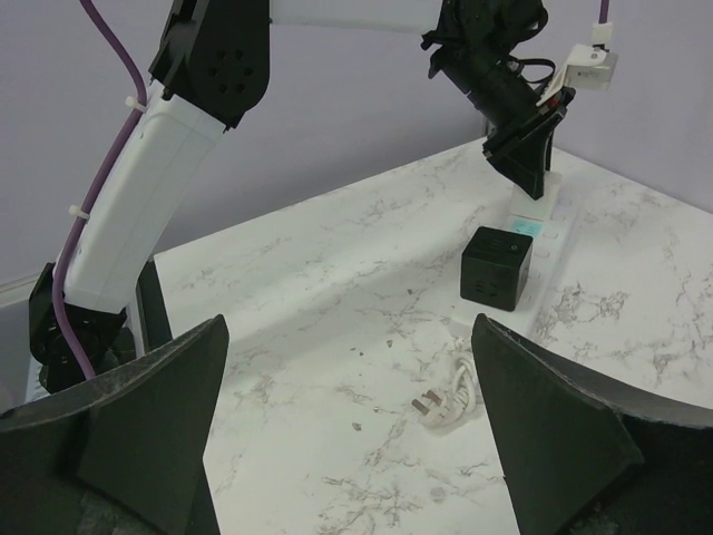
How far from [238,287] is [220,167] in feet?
0.761

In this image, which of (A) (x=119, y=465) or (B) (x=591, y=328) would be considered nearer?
(A) (x=119, y=465)

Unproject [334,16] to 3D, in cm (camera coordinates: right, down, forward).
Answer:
(-1.6, -21.0, 36.0)

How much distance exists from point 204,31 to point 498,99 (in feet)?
1.033

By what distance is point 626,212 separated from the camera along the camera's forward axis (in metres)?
0.610

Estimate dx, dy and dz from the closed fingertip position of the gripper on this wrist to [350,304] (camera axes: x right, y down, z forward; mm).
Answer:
(-3, 24, 385)

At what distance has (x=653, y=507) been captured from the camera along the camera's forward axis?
61mm

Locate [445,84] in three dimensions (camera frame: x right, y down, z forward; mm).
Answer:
(169, -344, 809)

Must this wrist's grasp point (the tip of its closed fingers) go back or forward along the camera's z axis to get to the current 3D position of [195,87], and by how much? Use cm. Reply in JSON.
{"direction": "forward", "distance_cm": 16.4}

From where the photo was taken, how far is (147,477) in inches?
3.67

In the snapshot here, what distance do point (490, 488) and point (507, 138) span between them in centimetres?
36.2

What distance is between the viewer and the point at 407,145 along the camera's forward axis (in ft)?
2.769

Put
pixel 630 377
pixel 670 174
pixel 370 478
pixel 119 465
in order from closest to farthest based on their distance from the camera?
pixel 119 465, pixel 370 478, pixel 630 377, pixel 670 174

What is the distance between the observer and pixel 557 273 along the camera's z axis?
53.3cm

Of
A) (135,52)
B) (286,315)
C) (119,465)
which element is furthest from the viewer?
(135,52)

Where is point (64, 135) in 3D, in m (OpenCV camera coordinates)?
(-0.393, -0.180, 0.582)

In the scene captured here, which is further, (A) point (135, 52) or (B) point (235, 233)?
(B) point (235, 233)

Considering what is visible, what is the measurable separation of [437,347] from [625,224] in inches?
13.39

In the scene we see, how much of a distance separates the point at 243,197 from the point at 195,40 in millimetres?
462

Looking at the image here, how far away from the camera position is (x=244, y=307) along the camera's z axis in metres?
0.553

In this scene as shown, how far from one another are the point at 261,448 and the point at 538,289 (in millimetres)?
337

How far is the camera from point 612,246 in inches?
21.97

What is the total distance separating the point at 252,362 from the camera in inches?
18.95

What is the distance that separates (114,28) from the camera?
54.5 cm

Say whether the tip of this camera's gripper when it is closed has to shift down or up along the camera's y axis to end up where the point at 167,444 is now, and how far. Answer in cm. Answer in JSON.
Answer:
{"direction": "down", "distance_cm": 2.1}

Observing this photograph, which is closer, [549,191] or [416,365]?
[416,365]

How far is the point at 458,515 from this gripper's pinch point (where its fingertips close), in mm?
269
